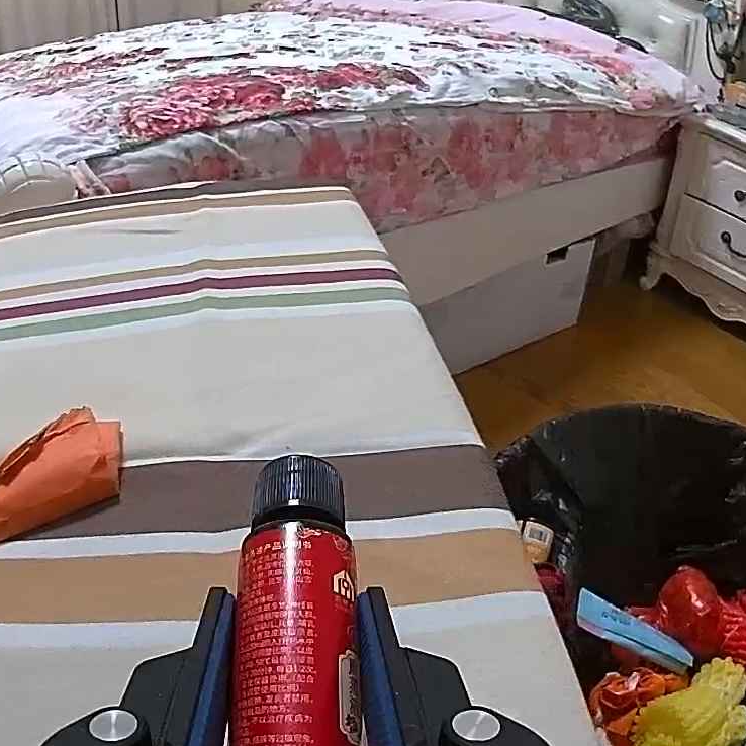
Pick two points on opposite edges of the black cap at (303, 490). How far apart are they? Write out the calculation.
Physical size ≈ 1.8 cm
Opposite edges: (254, 489), (342, 491)
Size in pixels = √((342 - 254)² + (491 - 489)²) = 88 px
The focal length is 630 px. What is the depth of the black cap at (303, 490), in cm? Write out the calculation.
Depth = focal length · physical size / size in pixels = 630 · 1.8 / 88 = 12.9 cm
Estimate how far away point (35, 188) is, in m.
0.480
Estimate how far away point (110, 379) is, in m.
0.245
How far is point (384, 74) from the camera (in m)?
0.784
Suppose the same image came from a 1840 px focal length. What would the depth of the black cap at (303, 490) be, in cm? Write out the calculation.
Depth = focal length · physical size / size in pixels = 1840 · 1.8 / 88 = 37.6 cm
